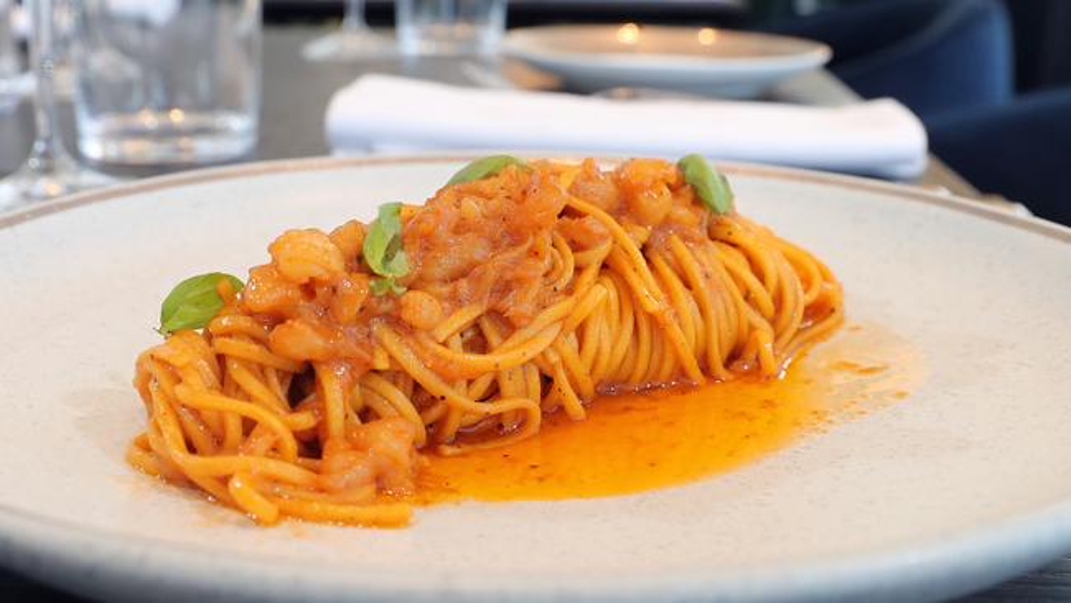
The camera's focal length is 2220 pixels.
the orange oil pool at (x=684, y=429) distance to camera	540 mm
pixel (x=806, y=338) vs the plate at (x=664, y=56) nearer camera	pixel (x=806, y=338)
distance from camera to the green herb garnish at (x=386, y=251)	511 mm
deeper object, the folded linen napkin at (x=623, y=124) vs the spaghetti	the folded linen napkin
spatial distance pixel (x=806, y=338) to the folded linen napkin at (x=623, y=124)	206 mm
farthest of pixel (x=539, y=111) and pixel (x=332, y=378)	pixel (x=539, y=111)
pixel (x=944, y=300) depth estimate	599 mm
